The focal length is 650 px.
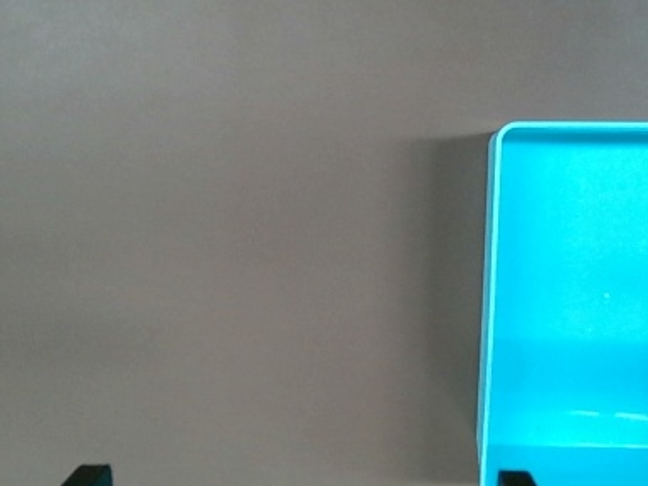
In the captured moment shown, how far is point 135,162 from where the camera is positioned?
0.56m

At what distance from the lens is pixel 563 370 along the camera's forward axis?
564mm

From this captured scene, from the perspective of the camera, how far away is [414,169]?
1.772ft

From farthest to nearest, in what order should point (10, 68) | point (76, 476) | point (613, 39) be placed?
point (10, 68)
point (613, 39)
point (76, 476)

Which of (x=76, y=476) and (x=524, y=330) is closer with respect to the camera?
(x=76, y=476)

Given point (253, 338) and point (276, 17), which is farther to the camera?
point (253, 338)

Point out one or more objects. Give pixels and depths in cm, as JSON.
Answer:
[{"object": "empty bin", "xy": [620, 278], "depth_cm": 54.3}]

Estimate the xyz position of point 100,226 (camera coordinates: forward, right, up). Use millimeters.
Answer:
(578, -195, 15)

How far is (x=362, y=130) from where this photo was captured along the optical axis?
1.764ft

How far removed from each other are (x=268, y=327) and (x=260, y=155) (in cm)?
15.1

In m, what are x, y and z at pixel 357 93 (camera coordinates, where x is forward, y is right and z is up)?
(0.532, 0.028, 0.122)

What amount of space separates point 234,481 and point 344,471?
0.341 ft

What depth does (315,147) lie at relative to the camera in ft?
1.79

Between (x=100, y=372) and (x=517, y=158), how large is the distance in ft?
1.37

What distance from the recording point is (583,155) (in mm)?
524

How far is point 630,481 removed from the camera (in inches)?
20.66

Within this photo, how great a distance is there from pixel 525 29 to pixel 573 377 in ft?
0.98

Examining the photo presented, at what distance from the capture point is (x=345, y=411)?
58.9 cm
